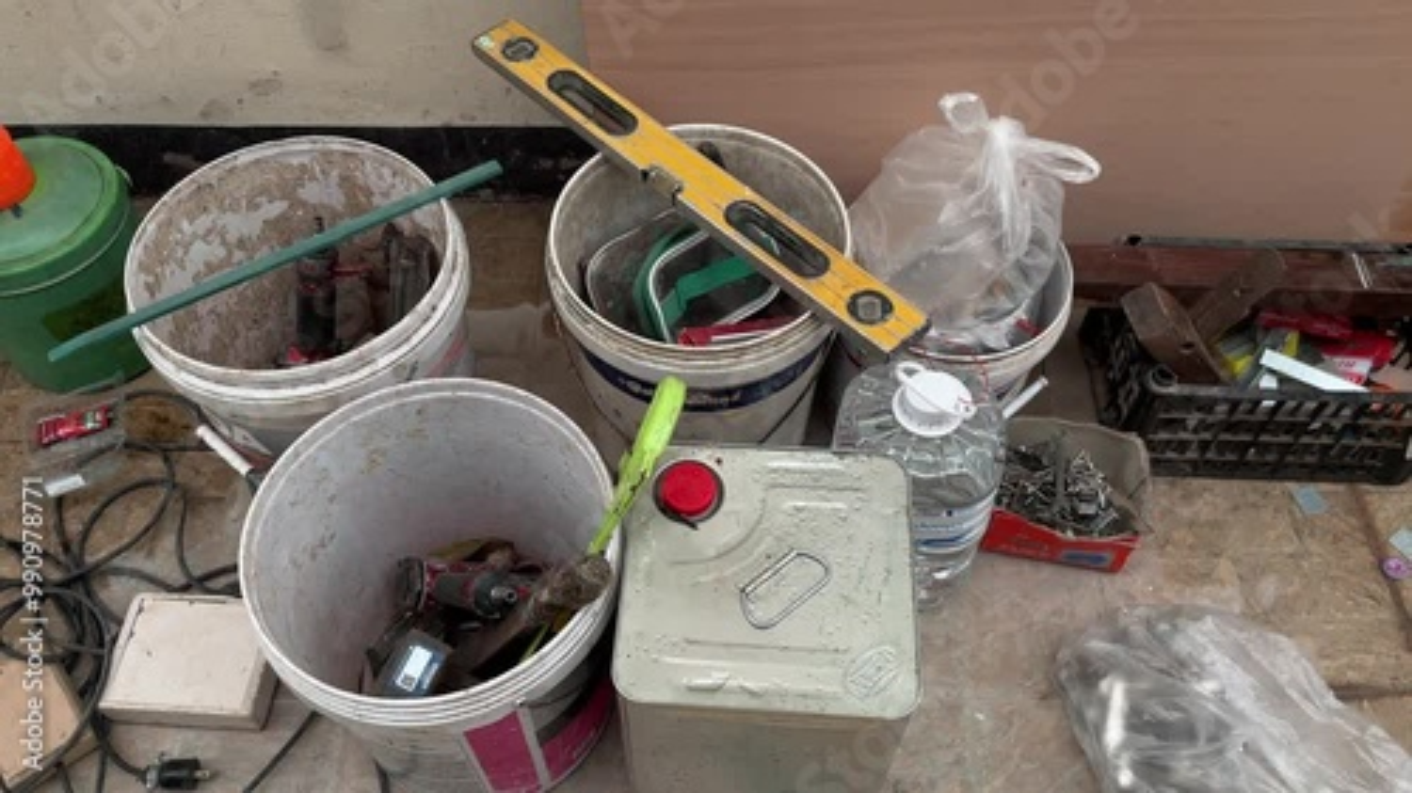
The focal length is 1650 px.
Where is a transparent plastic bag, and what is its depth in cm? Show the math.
Location: (967, 215)
Endpoints: (893, 286), (1051, 142)
Apparent size = sqrt((1051 - 893)**2 + (286 - 142)**2) = 214 px
Actual size ~ 20.2 cm
Distance = focal length * actual size / apparent size = 1650 * 20.2 / 214 = 155.7 cm
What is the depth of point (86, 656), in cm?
160.2
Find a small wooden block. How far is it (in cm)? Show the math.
Location: (187, 667)
Endpoints: (114, 658), (272, 675)
Apparent size = sqrt((272 - 114)**2 + (675 - 658)**2) = 159 px
Actual size ~ 15.0 cm
Distance = focal length * actual size / apparent size = 1650 * 15.0 / 159 = 155.7 cm
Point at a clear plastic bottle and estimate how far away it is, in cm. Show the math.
Location: (930, 458)
Endpoints: (902, 362), (964, 574)
Apparent size = sqrt((964 - 902)**2 + (574 - 362)**2) = 221 px
Actual size ~ 20.0 cm
Distance = focal length * actual size / apparent size = 1650 * 20.0 / 221 = 149.3 cm
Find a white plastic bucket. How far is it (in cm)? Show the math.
Location: (264, 306)
Endpoints: (128, 306), (464, 249)
Apparent size = sqrt((464 - 128)**2 + (306 - 249)**2) = 341 px
Actual size ~ 32.9 cm
Distance = focal length * actual size / apparent size = 1650 * 32.9 / 341 = 159.2 cm
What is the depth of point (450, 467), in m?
1.529
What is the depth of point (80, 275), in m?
1.636
